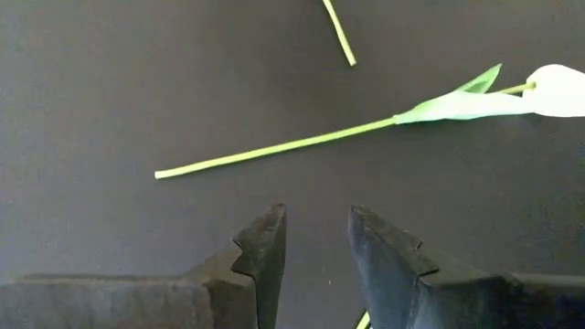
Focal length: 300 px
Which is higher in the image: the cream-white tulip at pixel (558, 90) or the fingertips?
The cream-white tulip at pixel (558, 90) is higher in the image.
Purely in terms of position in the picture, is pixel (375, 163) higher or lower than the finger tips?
Pixel (375, 163) is higher in the picture.
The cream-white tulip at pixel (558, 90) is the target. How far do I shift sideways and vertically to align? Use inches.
Translate 7.5 in to the right and 1.4 in up.
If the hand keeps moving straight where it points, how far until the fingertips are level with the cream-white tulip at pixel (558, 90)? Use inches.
Around 5.2 in to go.
